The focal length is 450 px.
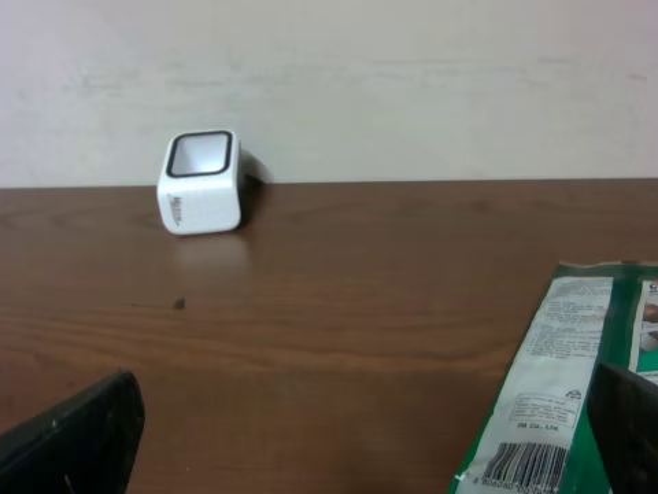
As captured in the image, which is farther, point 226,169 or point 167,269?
point 226,169

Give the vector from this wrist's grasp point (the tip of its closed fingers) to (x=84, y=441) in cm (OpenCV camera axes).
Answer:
(-4.7, -0.1, -1.7)

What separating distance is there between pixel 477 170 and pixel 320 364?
383mm

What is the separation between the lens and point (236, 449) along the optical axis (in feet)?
0.910

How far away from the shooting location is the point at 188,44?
1.840 feet

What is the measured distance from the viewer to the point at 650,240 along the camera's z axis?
0.429 meters

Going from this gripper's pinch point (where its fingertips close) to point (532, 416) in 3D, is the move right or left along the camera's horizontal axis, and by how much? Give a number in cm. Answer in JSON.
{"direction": "right", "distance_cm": 10.7}

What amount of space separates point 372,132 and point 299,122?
0.318ft

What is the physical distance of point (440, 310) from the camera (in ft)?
1.210

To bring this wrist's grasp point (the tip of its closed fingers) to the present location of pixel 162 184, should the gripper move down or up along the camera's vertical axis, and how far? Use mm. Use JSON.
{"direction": "up", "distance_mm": 103}

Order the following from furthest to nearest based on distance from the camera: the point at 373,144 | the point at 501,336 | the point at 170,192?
1. the point at 373,144
2. the point at 170,192
3. the point at 501,336

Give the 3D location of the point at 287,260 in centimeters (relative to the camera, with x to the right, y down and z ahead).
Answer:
(-4.2, 1.3, 46.0)

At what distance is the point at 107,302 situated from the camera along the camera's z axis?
0.424 metres

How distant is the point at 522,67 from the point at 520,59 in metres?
0.010

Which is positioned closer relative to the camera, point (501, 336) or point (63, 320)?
point (501, 336)

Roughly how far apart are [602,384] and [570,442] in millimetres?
161

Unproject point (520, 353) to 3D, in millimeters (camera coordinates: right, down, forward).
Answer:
(132, 73, 298)

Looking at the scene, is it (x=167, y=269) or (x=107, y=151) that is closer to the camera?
(x=167, y=269)

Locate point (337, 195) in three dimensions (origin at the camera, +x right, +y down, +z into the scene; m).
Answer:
(0.013, -0.067, 0.582)

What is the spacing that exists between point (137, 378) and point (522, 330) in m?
0.295

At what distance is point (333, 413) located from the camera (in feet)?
0.959

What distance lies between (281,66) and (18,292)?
379 mm

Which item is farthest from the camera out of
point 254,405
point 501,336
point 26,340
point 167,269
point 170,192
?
point 170,192

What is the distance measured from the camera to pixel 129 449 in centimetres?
9.3

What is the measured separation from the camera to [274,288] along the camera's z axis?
41.9 centimetres

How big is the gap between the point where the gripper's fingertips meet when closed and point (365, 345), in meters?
0.254

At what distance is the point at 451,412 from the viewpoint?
28.3 cm
